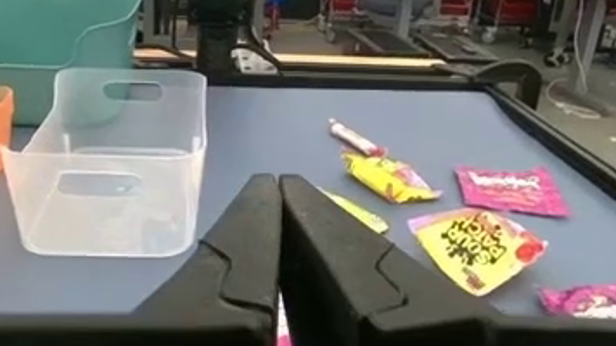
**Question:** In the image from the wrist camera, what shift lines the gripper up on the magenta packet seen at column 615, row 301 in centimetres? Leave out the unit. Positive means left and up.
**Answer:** -23.8, -19.2

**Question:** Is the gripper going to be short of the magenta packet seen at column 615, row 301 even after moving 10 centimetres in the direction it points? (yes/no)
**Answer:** yes

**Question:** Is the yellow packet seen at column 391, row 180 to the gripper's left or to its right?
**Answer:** right

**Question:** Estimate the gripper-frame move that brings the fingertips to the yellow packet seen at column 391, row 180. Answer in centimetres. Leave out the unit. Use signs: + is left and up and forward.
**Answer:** -12.8, -17.6, 32.7

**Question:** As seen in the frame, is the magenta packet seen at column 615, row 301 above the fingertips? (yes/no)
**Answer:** no

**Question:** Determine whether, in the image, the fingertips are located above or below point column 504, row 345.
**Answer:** above

